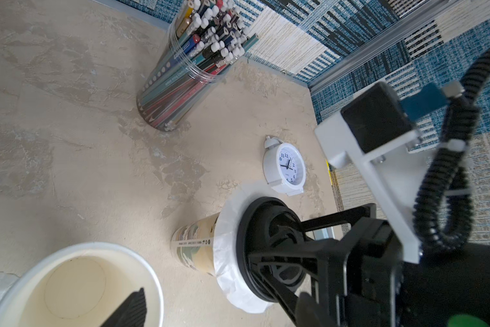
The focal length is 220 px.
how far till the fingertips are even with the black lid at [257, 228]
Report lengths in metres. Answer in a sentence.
The remaining forward travel before the fingers are even with the black lid at [257, 228] is 0.097 m.

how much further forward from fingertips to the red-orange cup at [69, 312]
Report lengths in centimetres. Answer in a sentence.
For the fingertips to be even with the red-orange cup at [69, 312], the arm must advance 9.5 cm.

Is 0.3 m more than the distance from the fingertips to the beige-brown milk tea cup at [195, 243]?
yes

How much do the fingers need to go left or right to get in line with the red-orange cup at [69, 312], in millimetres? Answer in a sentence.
To be in line with the red-orange cup at [69, 312], the fingertips should slide 173 mm left.

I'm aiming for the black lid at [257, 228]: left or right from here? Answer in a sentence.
Aligning the TCP with the black lid at [257, 228] requires a shift to the right.

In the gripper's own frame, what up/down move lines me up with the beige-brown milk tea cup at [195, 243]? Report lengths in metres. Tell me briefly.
Shift 0.091 m down.

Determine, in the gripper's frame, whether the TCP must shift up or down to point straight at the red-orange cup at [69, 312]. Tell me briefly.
It's down in the gripper's frame.

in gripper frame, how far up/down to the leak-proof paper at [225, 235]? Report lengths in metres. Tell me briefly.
Go 0.041 m down.

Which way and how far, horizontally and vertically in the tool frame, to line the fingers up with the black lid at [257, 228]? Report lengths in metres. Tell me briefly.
Shift 0.033 m right and 0.037 m down.

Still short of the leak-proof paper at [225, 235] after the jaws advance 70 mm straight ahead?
yes

